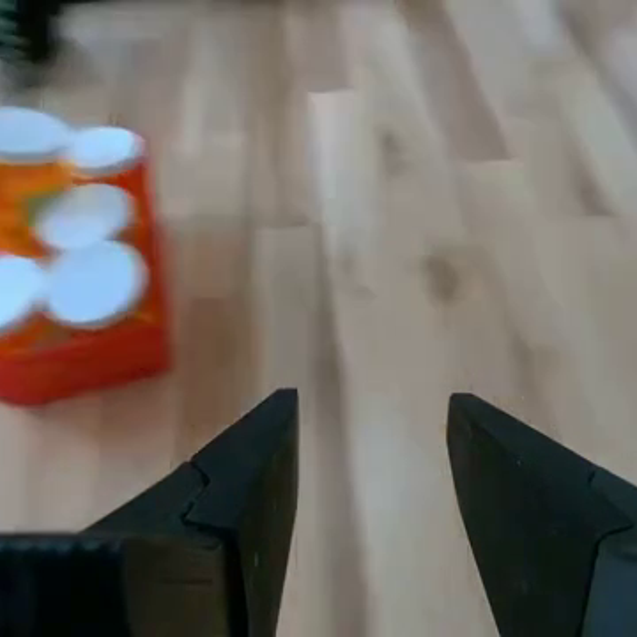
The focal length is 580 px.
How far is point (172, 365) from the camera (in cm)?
31.2
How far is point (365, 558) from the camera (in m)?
0.25
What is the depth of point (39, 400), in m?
0.30
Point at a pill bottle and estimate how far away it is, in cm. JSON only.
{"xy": [84, 218], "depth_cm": 28.7}
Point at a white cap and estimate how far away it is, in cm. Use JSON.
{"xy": [99, 273], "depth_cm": 26.4}
